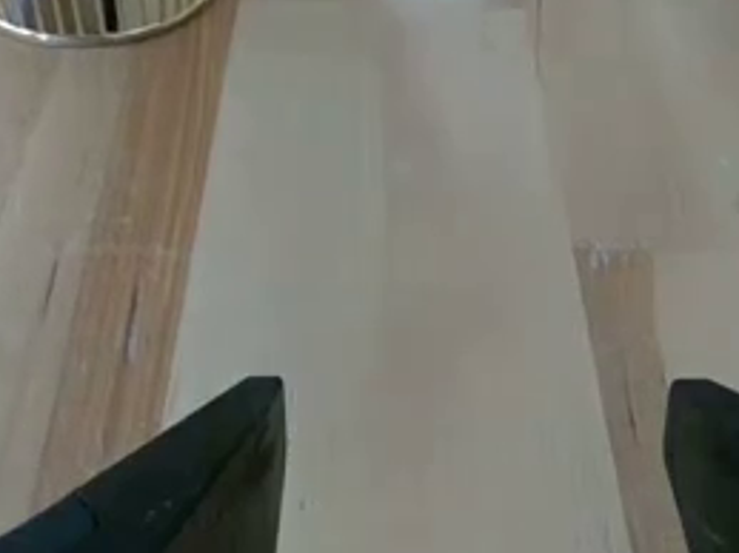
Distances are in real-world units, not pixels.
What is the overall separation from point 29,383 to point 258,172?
81 millimetres

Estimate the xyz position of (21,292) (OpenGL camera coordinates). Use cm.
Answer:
(-8.0, -0.3, -21.4)

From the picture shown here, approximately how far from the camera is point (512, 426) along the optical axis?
200mm

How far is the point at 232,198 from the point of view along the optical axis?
9.36 inches

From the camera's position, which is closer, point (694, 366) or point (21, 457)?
point (21, 457)

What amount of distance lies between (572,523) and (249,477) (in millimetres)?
116

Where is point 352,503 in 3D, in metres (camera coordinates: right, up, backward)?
(-0.003, -0.045, -0.185)

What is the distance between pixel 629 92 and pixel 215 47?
4.99 inches

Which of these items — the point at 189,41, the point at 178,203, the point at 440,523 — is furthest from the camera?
the point at 189,41

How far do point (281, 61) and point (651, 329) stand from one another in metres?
0.135

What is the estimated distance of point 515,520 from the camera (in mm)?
185

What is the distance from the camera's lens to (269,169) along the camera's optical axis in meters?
0.246

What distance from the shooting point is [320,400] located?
0.200 metres

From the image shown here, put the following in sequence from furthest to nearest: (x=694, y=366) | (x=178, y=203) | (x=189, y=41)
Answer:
(x=189, y=41), (x=178, y=203), (x=694, y=366)

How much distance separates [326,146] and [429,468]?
3.96 inches

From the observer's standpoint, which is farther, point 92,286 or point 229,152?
point 229,152

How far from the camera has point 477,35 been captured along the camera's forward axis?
0.293 metres

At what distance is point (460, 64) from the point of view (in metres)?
0.283

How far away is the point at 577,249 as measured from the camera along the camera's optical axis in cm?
23.5

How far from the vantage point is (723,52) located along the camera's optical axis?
0.976 feet

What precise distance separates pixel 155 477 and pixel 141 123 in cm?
19.2

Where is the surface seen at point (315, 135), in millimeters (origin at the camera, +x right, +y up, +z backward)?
(-15, 39, -256)
